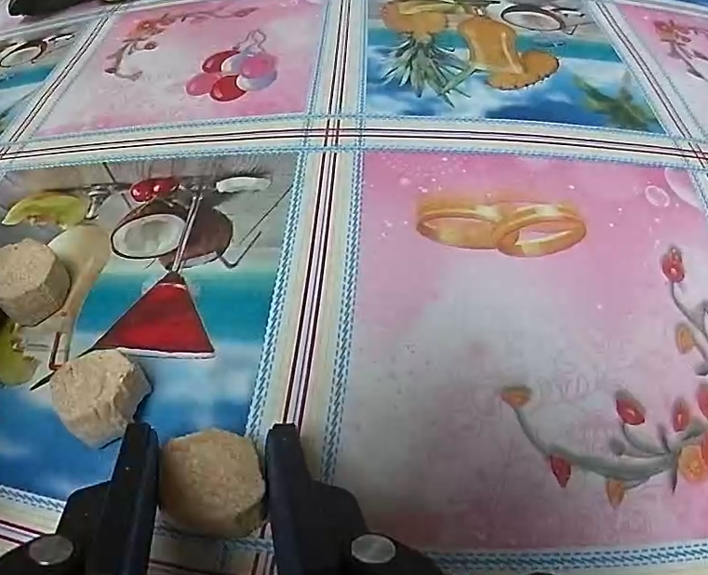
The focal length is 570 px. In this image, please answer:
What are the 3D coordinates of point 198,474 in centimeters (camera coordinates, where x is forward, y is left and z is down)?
(10.9, 3.0, 3.8)

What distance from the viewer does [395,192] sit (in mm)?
180

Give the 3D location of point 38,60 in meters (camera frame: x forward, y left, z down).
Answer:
(0.272, 0.173, -0.133)

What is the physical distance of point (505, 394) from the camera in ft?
0.449

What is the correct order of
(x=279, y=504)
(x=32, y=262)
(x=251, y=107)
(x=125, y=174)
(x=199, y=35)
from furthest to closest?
(x=199, y=35) → (x=251, y=107) → (x=125, y=174) → (x=32, y=262) → (x=279, y=504)

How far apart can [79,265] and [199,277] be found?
4.3cm

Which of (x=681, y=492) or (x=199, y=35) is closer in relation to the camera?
(x=681, y=492)

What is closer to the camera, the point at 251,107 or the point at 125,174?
the point at 125,174

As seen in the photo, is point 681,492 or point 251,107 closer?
point 681,492

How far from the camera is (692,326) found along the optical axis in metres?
0.146

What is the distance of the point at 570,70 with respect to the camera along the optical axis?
0.746ft

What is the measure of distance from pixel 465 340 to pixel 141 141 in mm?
144

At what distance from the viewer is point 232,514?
108 mm

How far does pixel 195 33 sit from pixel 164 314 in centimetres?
17.7

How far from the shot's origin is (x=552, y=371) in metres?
0.140

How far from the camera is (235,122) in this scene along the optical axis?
209mm

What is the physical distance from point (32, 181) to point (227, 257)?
98 millimetres

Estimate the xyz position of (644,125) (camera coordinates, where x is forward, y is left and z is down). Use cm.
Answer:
(20.3, -12.0, -6.2)

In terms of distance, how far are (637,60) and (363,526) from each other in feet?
0.811

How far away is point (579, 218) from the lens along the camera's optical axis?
0.563ft

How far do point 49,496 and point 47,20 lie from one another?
323 mm

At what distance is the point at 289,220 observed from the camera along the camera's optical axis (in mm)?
175

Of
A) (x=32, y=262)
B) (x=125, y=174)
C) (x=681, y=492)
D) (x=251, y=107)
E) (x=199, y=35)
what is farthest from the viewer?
(x=199, y=35)
